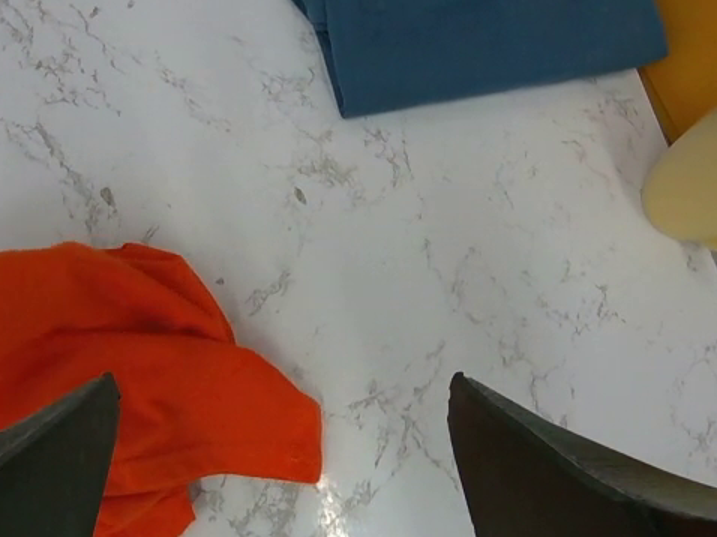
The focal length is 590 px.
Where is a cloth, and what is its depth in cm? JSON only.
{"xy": [422, 24], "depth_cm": 41.3}
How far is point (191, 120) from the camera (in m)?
0.41
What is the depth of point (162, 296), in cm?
33.4
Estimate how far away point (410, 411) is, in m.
0.37
